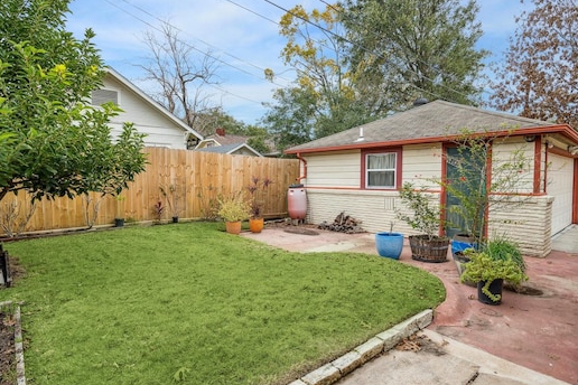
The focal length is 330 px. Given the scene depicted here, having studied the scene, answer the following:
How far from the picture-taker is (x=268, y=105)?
19.5 metres

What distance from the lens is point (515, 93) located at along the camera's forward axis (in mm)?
16533

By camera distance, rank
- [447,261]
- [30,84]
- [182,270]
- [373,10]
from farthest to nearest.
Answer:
[373,10], [447,261], [182,270], [30,84]

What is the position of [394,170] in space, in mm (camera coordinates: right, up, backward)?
(2586, 532, -8202)

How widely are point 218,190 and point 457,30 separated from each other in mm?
16029

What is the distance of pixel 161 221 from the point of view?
805 centimetres

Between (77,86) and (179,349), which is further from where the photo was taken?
(77,86)

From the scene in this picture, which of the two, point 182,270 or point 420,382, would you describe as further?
point 182,270

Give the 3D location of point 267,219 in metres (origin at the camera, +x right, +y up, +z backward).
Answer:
(-0.69, -0.86, -10.22)

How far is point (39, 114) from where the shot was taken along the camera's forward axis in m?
2.85

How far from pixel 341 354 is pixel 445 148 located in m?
5.92

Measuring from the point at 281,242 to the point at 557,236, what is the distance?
6723 millimetres

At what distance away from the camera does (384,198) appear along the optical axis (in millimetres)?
8245

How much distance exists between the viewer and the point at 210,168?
8903 mm

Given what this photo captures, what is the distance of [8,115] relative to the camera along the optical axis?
2.55 meters

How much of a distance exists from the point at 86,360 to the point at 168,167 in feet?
20.8

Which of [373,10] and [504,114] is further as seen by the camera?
[373,10]

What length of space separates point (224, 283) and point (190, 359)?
1722 mm

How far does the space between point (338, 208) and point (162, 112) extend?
774 centimetres

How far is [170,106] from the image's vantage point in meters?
21.6

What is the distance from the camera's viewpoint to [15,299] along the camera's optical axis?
10.8 ft

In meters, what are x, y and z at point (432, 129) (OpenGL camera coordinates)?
(3.29, 1.45, -7.72)

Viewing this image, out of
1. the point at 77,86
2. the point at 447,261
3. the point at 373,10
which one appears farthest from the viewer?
the point at 373,10
